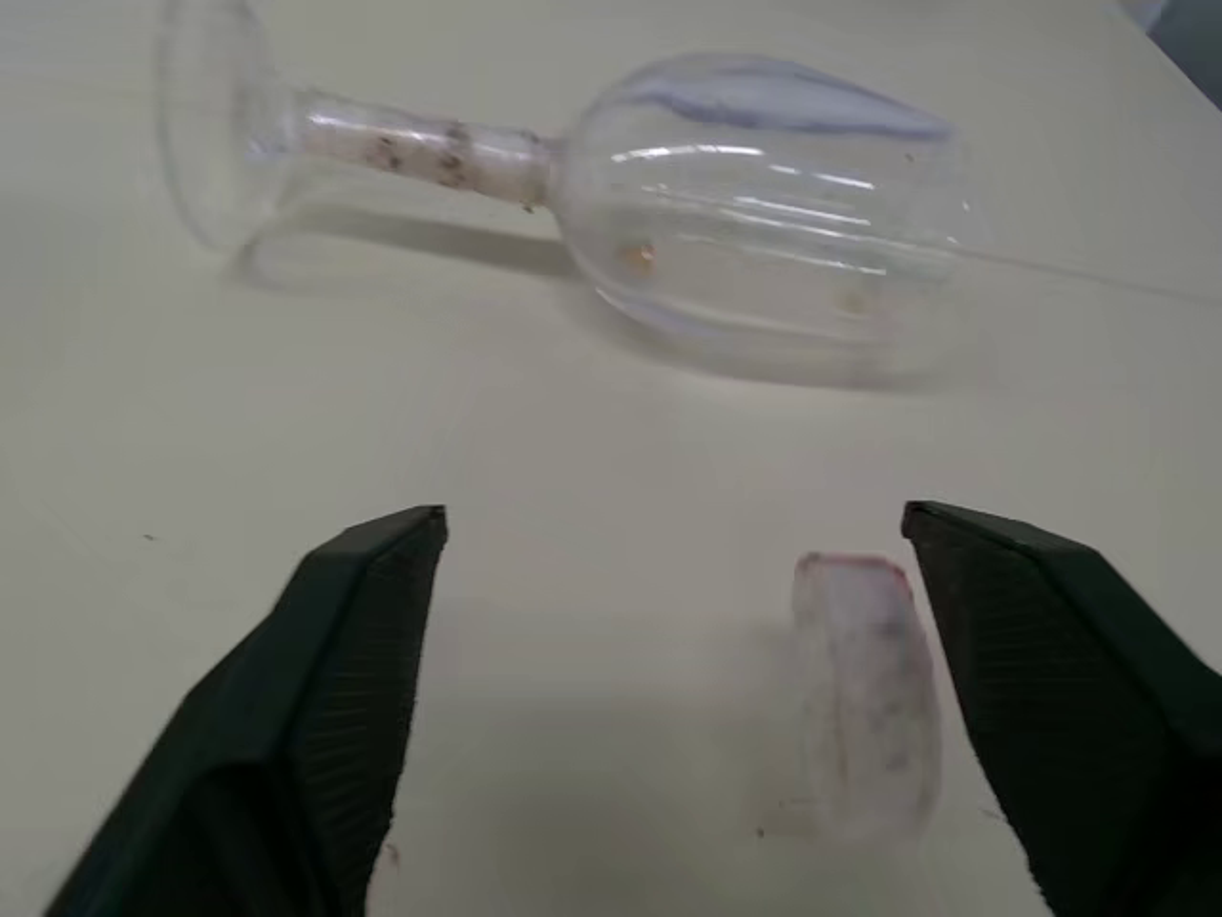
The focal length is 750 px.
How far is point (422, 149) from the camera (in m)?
0.203
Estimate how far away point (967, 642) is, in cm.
8.6
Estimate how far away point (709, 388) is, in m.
0.205
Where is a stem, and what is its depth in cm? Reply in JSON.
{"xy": [503, 163], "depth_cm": 20.1}
